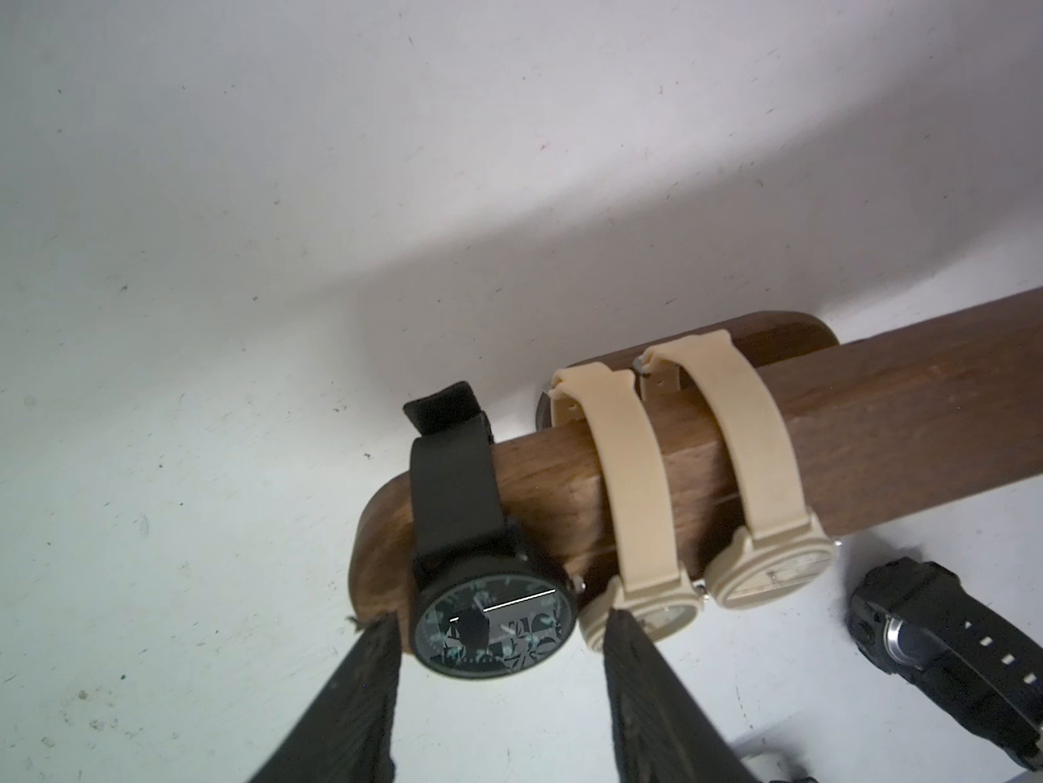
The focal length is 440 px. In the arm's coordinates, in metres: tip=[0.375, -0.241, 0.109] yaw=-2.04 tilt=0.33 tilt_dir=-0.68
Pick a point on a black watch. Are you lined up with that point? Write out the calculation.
Black watch: at (493, 628)
Where the gripper would land: (505, 622)
Gap right in the picture ≈ -0.003 m
Gap up in the picture ≈ -0.003 m
Picture right, in the arm's axes = (cos(yaw), sin(yaw)) = (cos(-2.04), sin(-2.04)) = (-0.452, -0.892)
Picture up, in the arm's axes = (-sin(yaw), cos(yaw)) = (0.892, -0.452)
Move = gap right × picture right + gap up × picture up = -0.003 × (-0.452, -0.892) + (-0.003) × (0.892, -0.452) = (-0.001, 0.004) m
Goal = tip + move = (0.375, -0.241) + (-0.001, 0.004) = (0.374, -0.237) m
Distance to move = √((-0.001)² + 0.004²) = 0.004 m
Lined up (within 0.02 m)? 0.004 < 0.02, so yes
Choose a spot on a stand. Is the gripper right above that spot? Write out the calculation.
Stand: at (904, 419)
Where the gripper would land: (505, 622)
Gap right in the picture ≈ 0.104 m
Gap up in the picture ≈ 0.038 m
Picture right, in the arm's axes = (cos(yaw), sin(yaw)) = (cos(-2.04), sin(-2.04)) = (-0.452, -0.892)
Picture up, in the arm's axes = (-sin(yaw), cos(yaw)) = (0.892, -0.452)
Move = gap right × picture right + gap up × picture up = 0.104 × (-0.452, -0.892) + 0.038 × (0.892, -0.452) = (-0.013, -0.110) m
Goal = tip + move = (0.375, -0.241) + (-0.013, -0.110) = (0.362, -0.351) m
Distance to move = √((-0.013)² + (-0.110)²) = 0.111 m
Lined up (within 0.02 m)? 0.111 ≥ 0.02, so no
